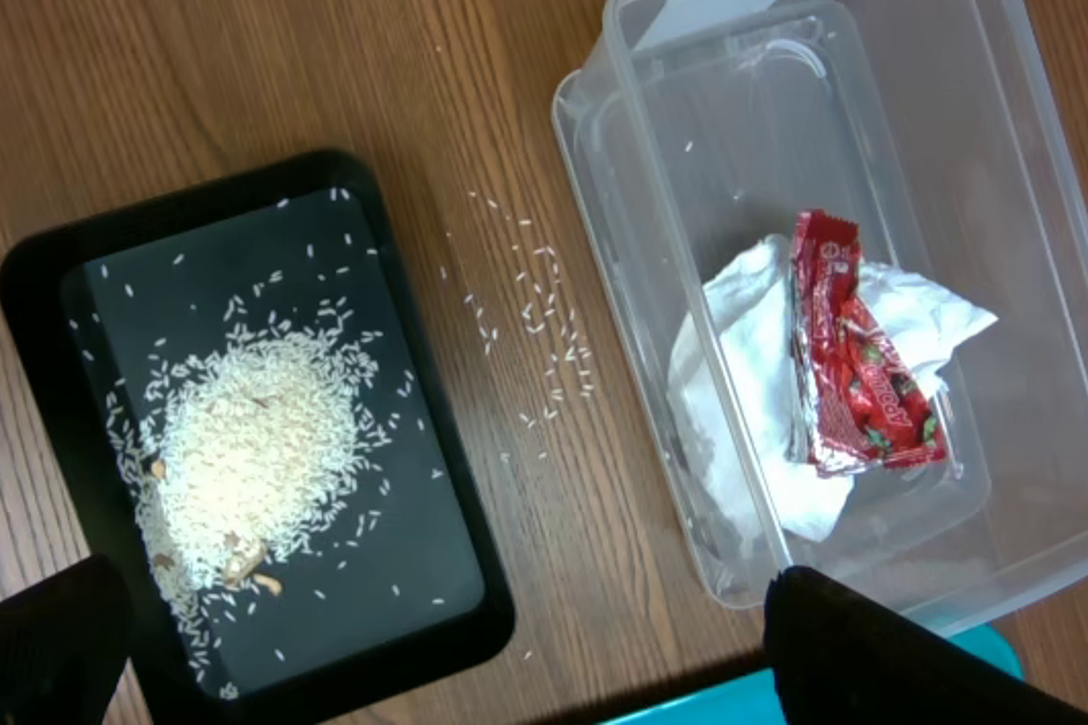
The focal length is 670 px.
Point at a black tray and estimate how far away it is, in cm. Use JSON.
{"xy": [371, 642], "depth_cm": 36.9}
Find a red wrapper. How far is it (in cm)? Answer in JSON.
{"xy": [867, 427], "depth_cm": 33.1}
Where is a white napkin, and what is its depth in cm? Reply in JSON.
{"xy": [927, 318], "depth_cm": 34.3}
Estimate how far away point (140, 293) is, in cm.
35.1
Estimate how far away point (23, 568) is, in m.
0.35
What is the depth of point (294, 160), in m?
0.33
